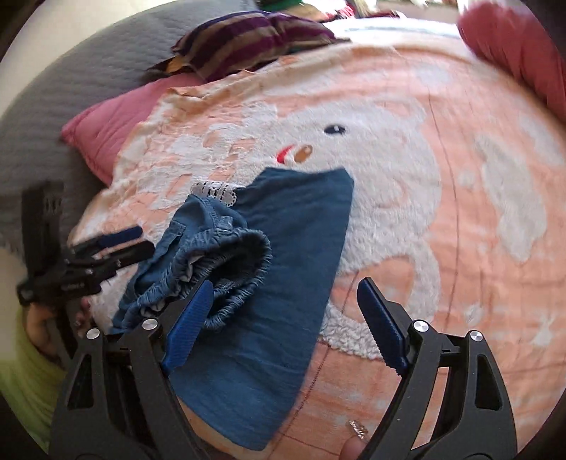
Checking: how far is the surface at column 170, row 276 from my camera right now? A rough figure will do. 14 centimeters
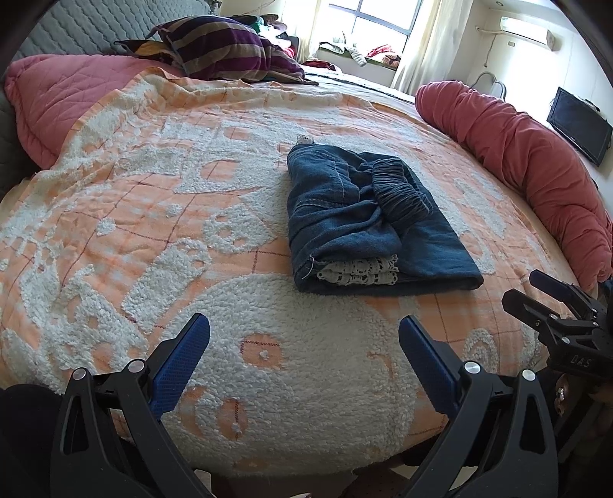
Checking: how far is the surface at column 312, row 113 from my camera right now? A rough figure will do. 48 centimeters
